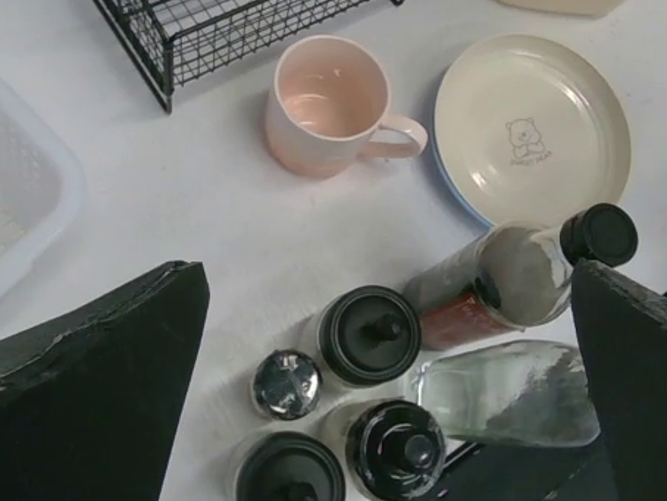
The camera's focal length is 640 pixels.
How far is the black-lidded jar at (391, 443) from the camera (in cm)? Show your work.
True size ≈ 5.9 cm
Edges: (349, 474), (431, 414)
Apparent size = √((431 - 349)² + (474 - 414)²) = 102 px
Depth = focal length · true size / apparent size = 640 · 5.9 / 102 = 37.0 cm
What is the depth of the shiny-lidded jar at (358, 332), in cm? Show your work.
True size ≈ 5.8 cm
Edges: (335, 301), (393, 377)
Apparent size = √((393 - 335)² + (377 - 301)²) = 96 px
Depth = focal length · true size / apparent size = 640 · 5.8 / 96 = 38.7 cm
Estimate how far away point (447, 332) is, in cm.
43.0
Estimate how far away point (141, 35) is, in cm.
53.0
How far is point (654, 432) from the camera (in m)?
0.101
